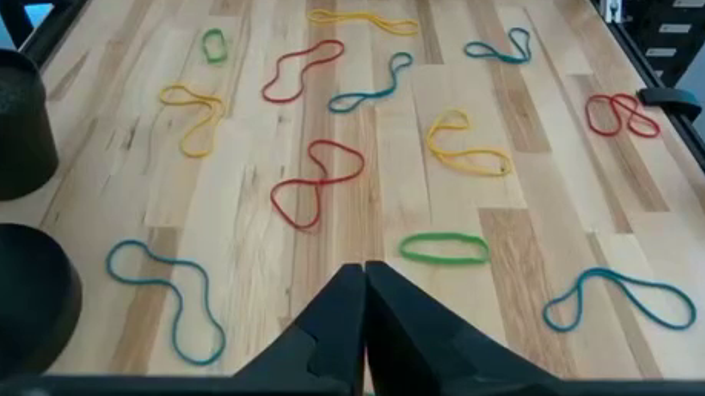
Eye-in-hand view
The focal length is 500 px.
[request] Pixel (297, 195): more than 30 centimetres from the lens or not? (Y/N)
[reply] Y
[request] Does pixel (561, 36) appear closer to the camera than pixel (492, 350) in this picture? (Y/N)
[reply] N
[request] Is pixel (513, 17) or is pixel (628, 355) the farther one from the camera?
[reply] Pixel (513, 17)
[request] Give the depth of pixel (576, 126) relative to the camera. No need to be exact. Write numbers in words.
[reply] Fifty-four centimetres
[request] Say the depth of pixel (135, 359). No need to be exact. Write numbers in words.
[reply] Thirty-five centimetres
